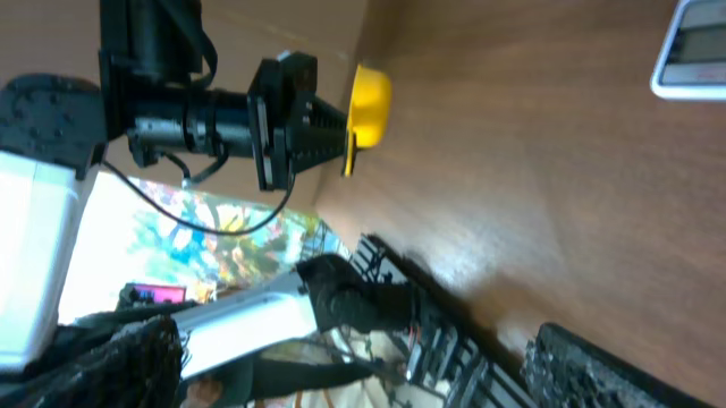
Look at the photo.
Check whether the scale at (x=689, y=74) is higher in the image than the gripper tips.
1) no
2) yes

2)

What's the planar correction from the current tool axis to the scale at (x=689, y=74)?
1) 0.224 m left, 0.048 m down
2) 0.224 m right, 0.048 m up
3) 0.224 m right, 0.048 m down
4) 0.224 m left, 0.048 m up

2)

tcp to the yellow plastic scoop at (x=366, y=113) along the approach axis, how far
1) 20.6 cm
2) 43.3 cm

1)

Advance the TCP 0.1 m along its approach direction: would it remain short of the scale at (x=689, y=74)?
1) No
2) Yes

2)

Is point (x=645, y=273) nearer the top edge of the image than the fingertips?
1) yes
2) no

1)

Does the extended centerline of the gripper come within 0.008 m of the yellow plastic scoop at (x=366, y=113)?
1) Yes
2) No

2)

